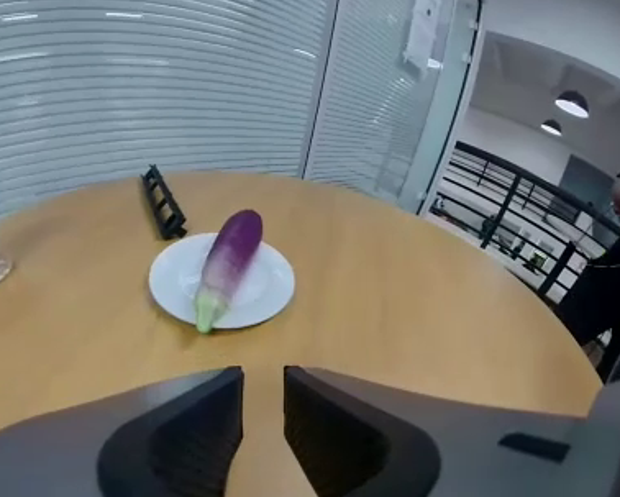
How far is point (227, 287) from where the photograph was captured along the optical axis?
9.30 inches

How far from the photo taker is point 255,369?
0.686ft

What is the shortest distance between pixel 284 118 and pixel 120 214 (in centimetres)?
58.5

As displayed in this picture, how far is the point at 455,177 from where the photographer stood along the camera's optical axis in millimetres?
2709

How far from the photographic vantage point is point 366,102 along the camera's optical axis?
39.19 inches

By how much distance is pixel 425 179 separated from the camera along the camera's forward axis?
2297 mm

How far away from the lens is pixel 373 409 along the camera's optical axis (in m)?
0.069

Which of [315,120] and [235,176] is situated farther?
[315,120]

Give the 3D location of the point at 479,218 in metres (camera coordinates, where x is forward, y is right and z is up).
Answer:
(2.638, 1.940, 0.322)

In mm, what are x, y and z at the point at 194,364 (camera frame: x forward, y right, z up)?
(194, -100, -106)

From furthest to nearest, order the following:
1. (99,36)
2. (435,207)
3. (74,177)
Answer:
(435,207) → (74,177) → (99,36)

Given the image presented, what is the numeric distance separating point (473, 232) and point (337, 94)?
8.460 feet

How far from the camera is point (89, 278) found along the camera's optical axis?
0.228m

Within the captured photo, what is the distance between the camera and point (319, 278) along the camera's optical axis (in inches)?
13.42

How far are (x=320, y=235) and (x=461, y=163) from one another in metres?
2.943

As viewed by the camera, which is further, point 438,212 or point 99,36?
point 438,212

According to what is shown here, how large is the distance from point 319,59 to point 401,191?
1.358m

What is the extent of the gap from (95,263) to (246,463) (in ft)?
0.962

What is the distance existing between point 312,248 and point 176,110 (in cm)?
46.2

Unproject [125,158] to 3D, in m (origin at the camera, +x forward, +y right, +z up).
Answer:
(0.450, -0.416, 0.212)

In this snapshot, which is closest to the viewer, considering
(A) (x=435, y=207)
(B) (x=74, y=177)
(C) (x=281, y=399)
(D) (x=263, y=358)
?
(C) (x=281, y=399)

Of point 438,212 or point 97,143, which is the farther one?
point 438,212

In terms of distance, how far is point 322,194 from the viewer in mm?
605
